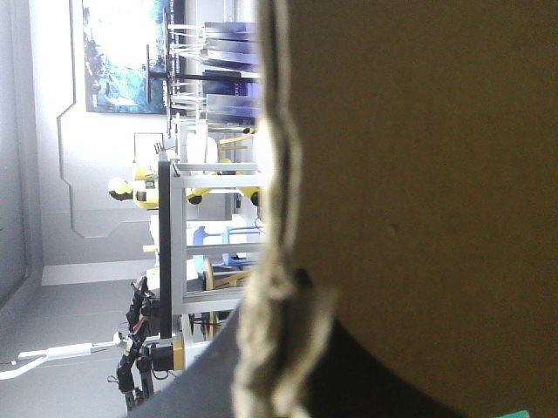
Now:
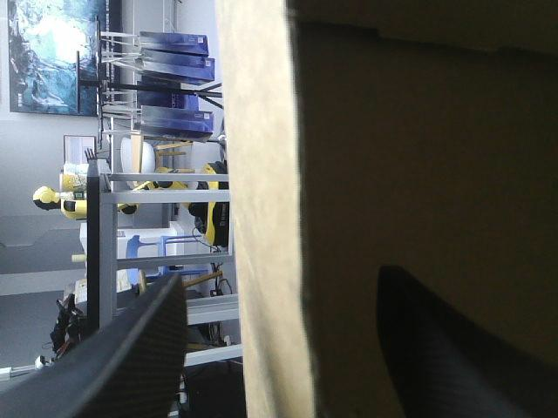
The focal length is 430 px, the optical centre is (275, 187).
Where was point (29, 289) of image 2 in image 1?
[105, 277]
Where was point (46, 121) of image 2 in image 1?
[118, 120]
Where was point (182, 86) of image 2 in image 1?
[245, 75]
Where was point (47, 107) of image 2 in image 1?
[119, 107]
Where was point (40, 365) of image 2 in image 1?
[118, 340]
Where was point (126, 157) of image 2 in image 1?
[191, 153]
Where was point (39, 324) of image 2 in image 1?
[115, 310]
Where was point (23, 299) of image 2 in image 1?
[100, 286]
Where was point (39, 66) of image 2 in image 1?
[111, 68]
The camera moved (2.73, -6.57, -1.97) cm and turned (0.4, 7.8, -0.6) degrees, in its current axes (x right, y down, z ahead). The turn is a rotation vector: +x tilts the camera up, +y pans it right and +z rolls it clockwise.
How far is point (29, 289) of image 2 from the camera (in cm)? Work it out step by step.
Same point in image 1: (105, 277)
Lens distortion: small
With the camera's turn undone = (105, 277) rotated by (-0.4, -7.8, 0.6) degrees = (32, 284)
Parallax in y = 284 - 289 = -5 px, too small to triangulate
Depth: about 617.9 cm
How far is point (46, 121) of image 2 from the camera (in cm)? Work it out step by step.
Same point in image 1: (118, 120)
Lens distortion: small
With the camera's turn undone = (118, 120) rotated by (-0.4, -7.8, 0.6) degrees = (49, 117)
Parallax in y = 117 - 121 = -4 px, too small to triangulate
Depth: about 615.1 cm
